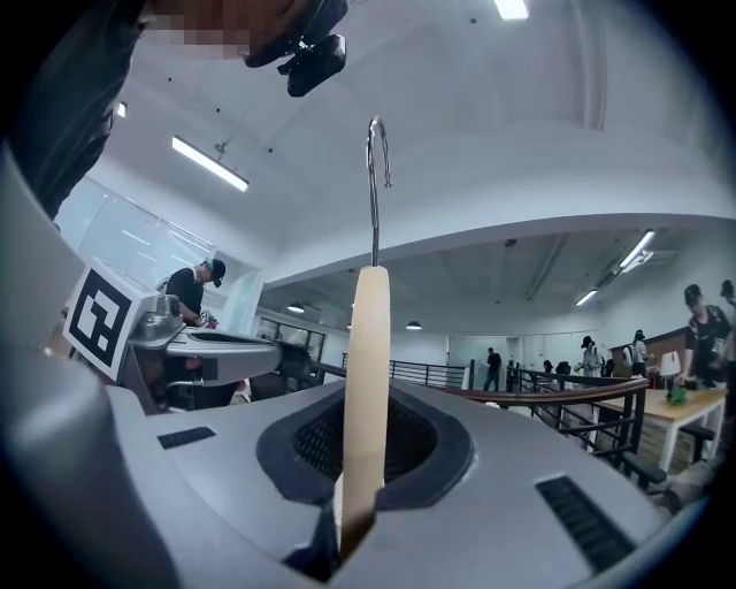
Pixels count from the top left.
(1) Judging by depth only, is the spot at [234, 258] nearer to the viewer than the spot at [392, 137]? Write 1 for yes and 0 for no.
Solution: 0
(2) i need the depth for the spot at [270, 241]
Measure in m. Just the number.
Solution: 3.25
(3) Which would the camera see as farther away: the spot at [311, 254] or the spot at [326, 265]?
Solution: spot at [311, 254]
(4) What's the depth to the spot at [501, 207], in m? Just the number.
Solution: 1.10
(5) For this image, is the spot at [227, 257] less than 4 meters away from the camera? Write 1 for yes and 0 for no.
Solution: 1
